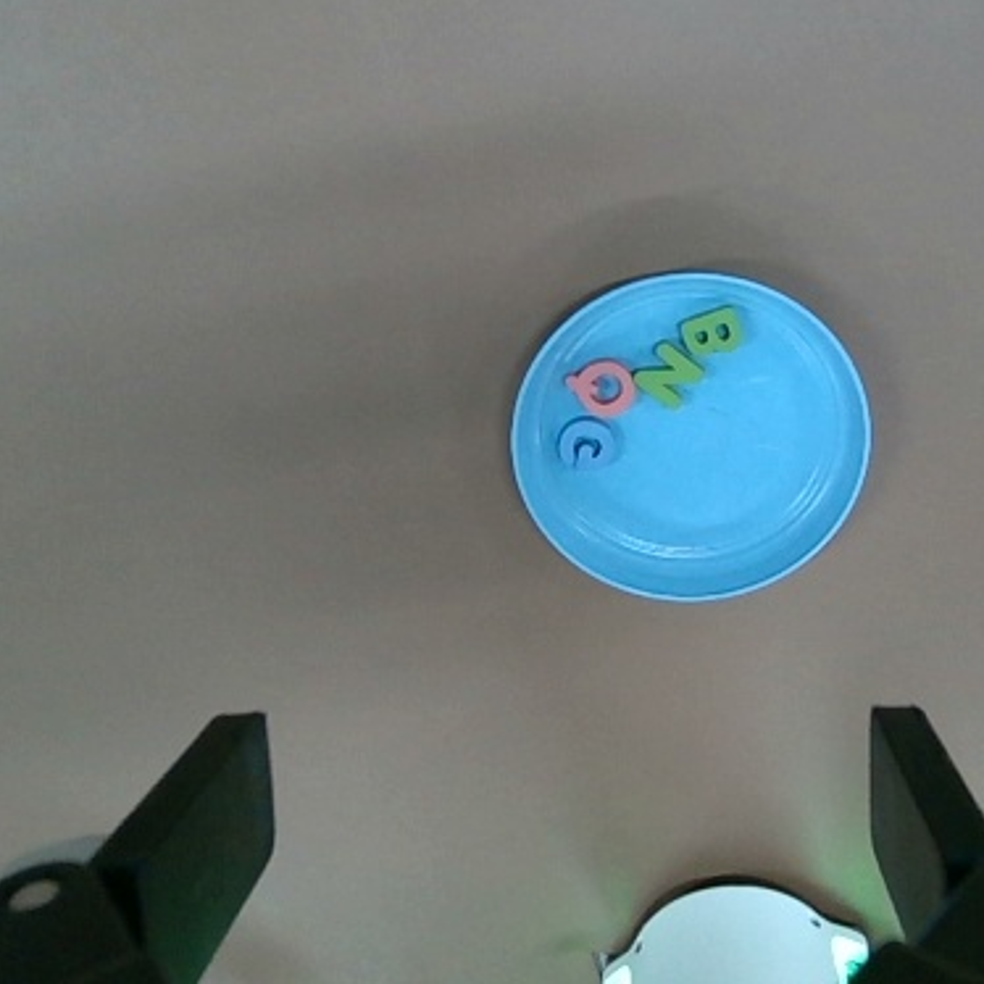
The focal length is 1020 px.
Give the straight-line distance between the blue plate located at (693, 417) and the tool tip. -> 418 millimeters away.
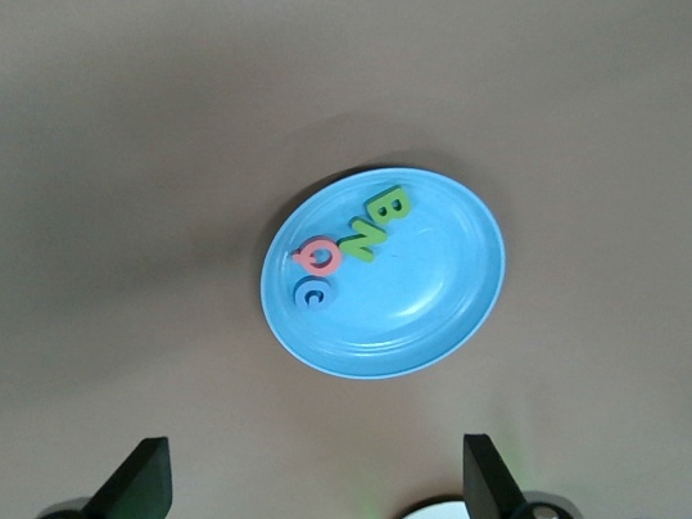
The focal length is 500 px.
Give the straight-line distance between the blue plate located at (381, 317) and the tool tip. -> 277 millimeters away.
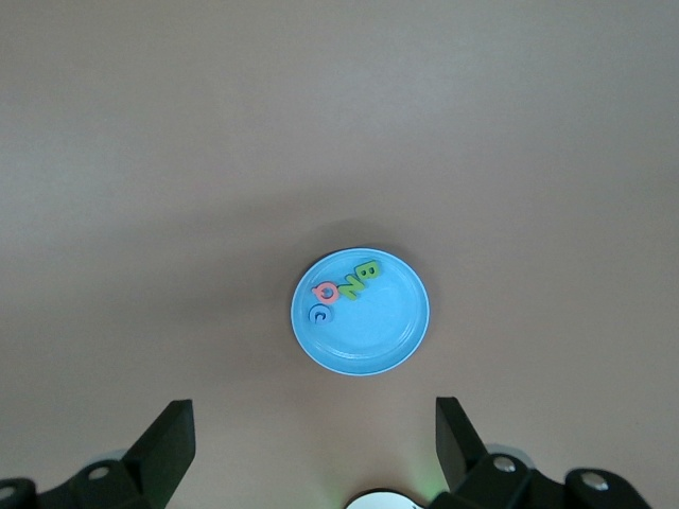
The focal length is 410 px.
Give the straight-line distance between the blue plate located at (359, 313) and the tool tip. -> 448 millimeters away.
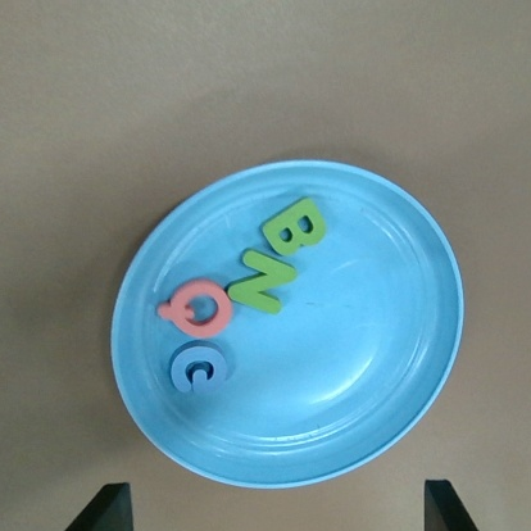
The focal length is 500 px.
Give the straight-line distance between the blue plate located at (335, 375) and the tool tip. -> 149 millimeters away.
